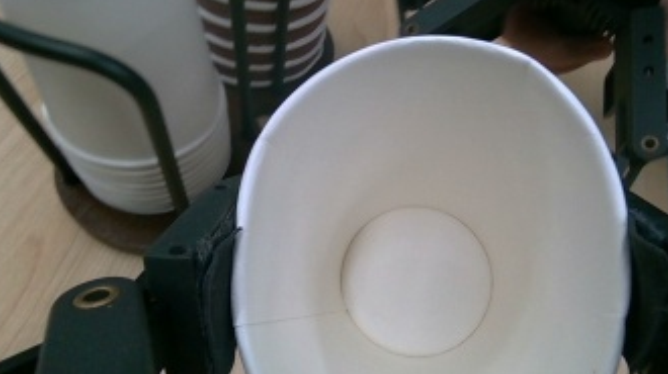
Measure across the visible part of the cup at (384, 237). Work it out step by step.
Real size ≈ 6.5 cm
Opposite edges: (239, 237), (624, 237)
Size in the image = 624 - 239 = 385 px
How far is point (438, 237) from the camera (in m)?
0.112
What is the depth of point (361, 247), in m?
0.114
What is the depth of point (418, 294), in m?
0.108
